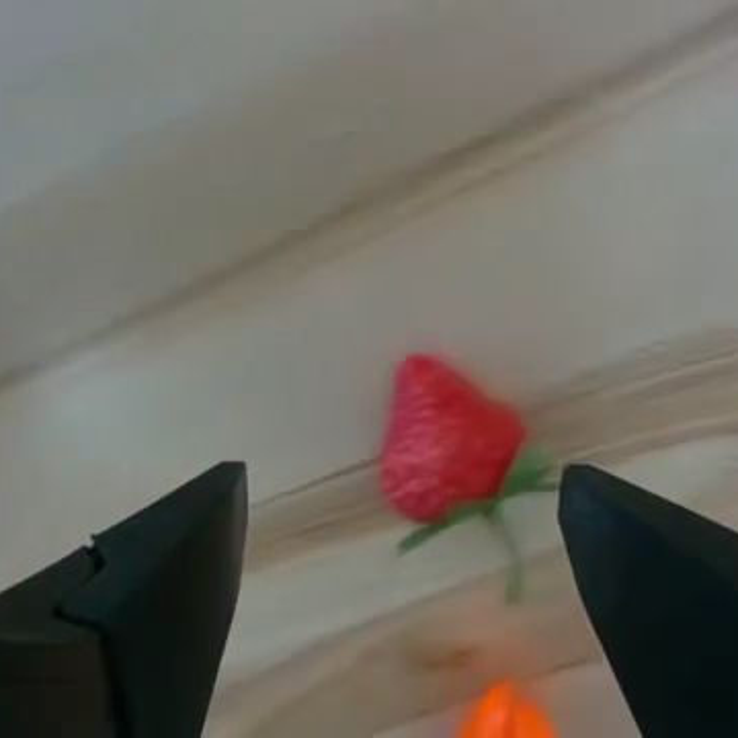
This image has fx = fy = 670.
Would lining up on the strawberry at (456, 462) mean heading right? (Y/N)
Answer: Y
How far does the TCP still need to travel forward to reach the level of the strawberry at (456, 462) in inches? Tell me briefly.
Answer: Roughly 1.8 inches.
